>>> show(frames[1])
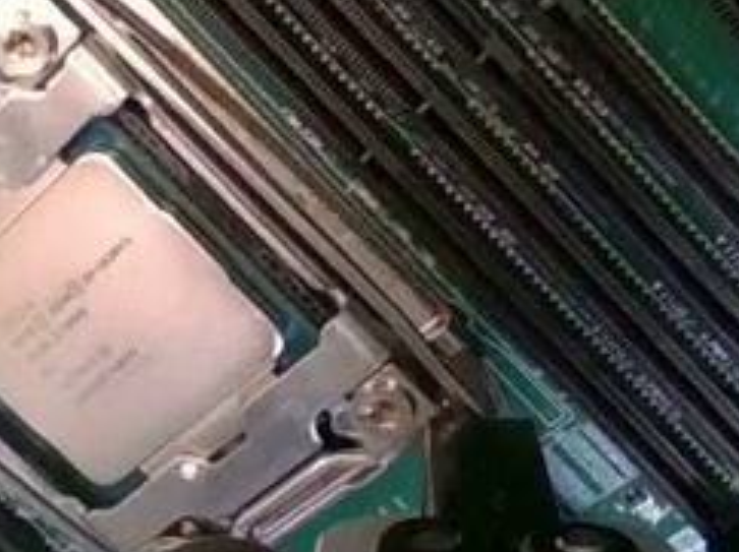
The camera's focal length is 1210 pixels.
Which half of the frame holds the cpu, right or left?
Left.

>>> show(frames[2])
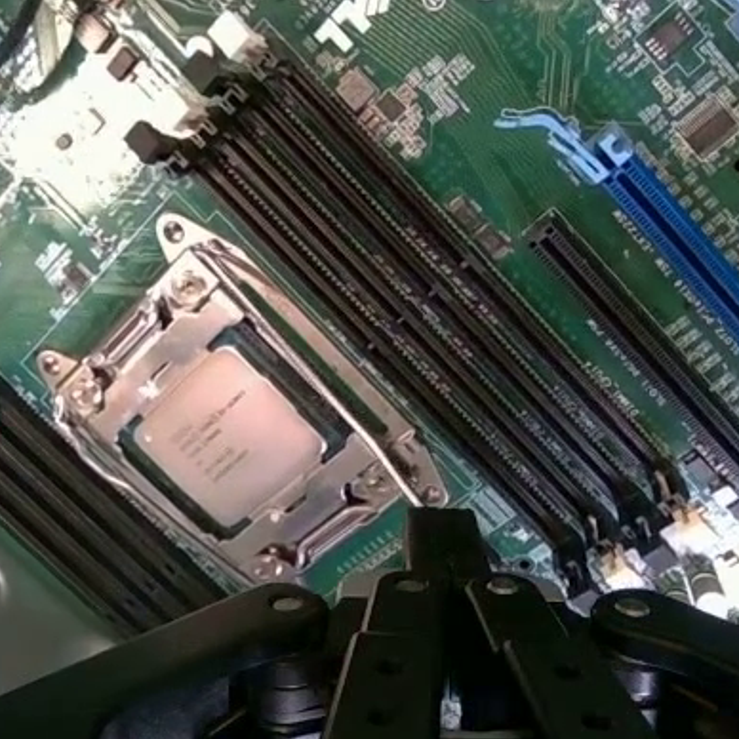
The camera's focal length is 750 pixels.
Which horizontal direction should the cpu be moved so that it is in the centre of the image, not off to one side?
Right.

